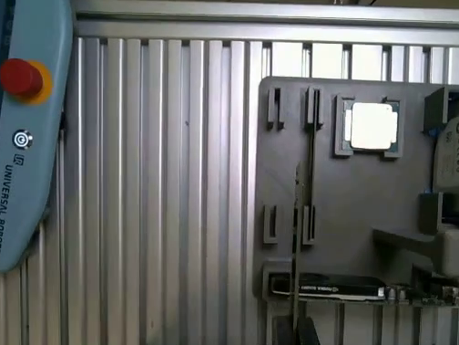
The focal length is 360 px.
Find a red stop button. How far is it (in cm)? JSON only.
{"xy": [21, 79], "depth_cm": 28.7}
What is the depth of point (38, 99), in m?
0.30
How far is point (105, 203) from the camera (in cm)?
35.5
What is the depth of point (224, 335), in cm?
36.1
